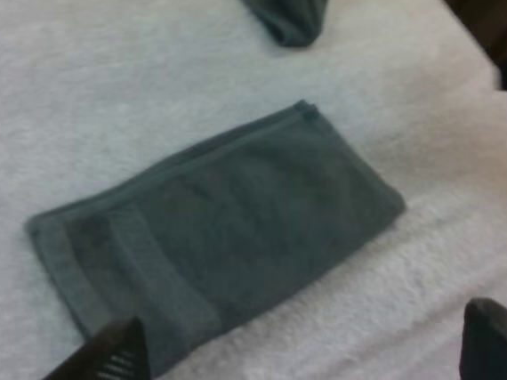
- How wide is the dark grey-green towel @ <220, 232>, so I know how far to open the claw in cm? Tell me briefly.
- 12.8 cm
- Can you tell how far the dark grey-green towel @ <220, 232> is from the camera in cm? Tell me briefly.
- Somewhere near 36.9 cm.
